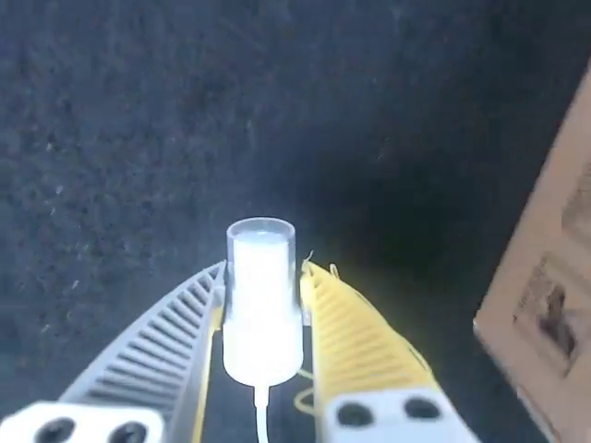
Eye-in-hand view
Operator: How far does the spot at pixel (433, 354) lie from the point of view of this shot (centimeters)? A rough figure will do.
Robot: 15 cm
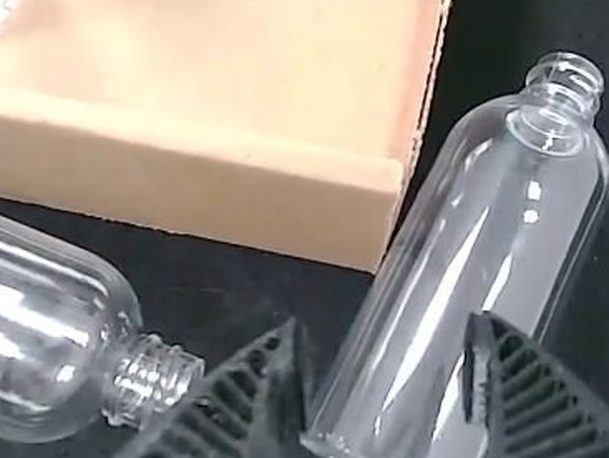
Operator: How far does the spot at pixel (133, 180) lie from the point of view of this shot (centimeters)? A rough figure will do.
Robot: 17 cm
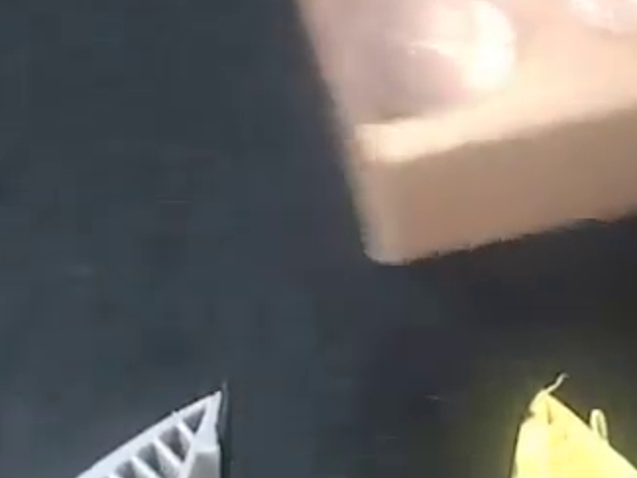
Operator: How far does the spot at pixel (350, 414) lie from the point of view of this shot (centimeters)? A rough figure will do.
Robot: 20 cm
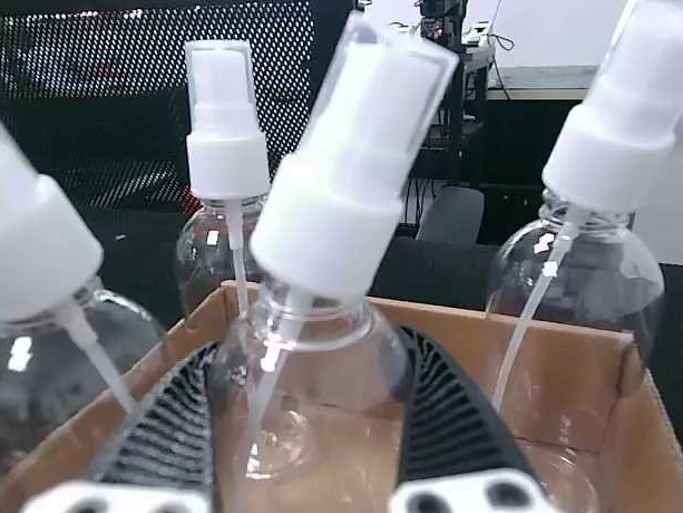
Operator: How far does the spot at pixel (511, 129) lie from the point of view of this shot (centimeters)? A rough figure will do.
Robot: 184 cm
